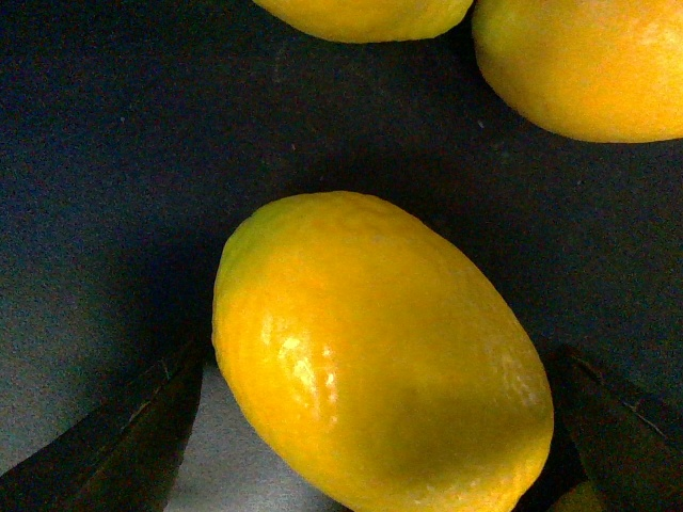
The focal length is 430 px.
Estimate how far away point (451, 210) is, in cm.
12.4
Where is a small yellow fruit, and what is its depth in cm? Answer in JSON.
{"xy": [376, 360], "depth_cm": 6.8}
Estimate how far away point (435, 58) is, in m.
0.122
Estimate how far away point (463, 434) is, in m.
0.070
